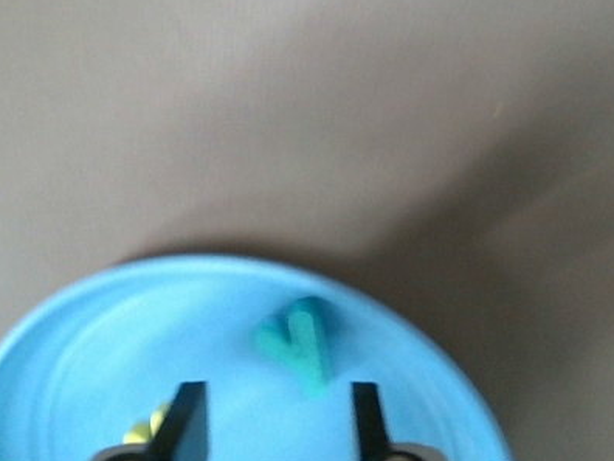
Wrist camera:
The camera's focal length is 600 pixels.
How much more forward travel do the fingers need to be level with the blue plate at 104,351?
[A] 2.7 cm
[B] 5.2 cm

B

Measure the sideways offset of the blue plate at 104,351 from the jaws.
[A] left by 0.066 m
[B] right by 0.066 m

A

